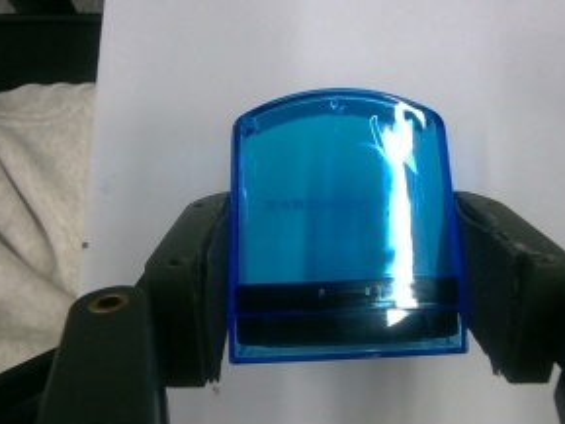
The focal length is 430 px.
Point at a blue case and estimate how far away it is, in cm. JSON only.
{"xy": [347, 292], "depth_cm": 8.8}
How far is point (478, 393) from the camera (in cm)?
12.6
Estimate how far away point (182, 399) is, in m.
0.13
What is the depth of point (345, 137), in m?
0.09
